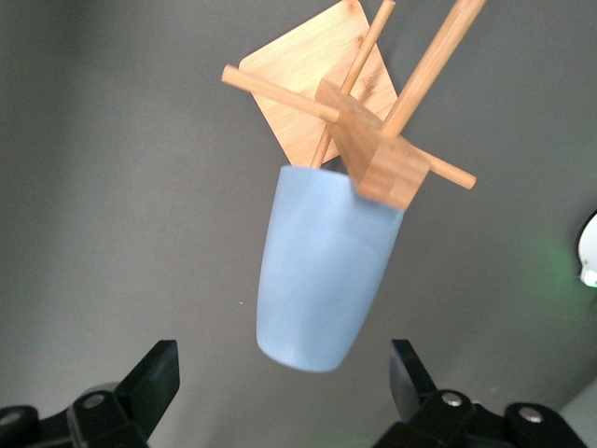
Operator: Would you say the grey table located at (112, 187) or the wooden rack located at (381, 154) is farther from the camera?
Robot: The more distant is the grey table.
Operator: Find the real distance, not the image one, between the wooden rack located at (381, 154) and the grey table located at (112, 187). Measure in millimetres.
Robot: About 470 mm apart.
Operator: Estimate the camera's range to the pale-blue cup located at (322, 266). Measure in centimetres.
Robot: The pale-blue cup located at (322, 266) sits about 19.2 cm away.
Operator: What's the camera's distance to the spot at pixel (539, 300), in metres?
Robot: The depth is 0.612 m.
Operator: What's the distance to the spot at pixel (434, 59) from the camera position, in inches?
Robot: That's 5.6 in.
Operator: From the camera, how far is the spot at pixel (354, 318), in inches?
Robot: Looks like 8.2 in.
